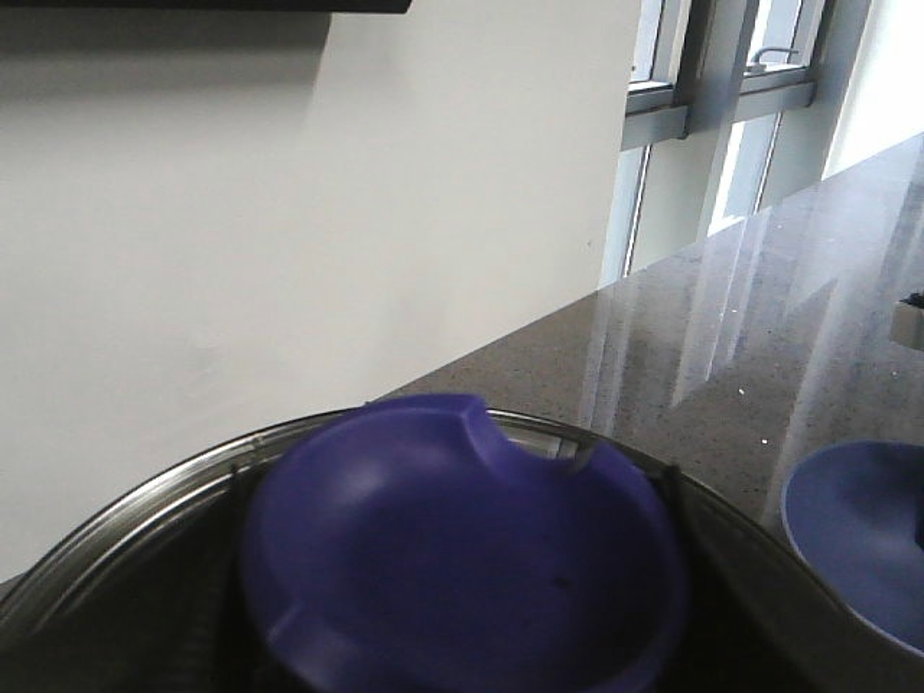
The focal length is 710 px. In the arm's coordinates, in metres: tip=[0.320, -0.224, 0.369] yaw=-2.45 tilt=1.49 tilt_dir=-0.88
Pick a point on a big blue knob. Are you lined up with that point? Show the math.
Big blue knob: at (462, 563)
Spot straight below the gripper: (460, 519)
Gap right in the image ≈ 0.000 m
Gap up in the image ≈ -0.023 m
Image right, in the arm's axes = (cos(yaw), sin(yaw)) = (cos(-2.45), sin(-2.45)) = (-0.770, -0.638)
Image up, in the arm's axes = (-sin(yaw), cos(yaw)) = (0.638, -0.770)
Move = gap right · image right + gap up · image up = 0.000 · (-0.770, -0.638) + (-0.023) · (0.638, -0.770) = (-0.015, 0.018) m
Goal = tip + move = (0.320, -0.224) + (-0.015, 0.018) = (0.305, -0.206) m
Length of the move = √((-0.015)² + 0.018²) = 0.023 m
Lined up (within 0.02 m)? 0.023 ≥ 0.02, so no
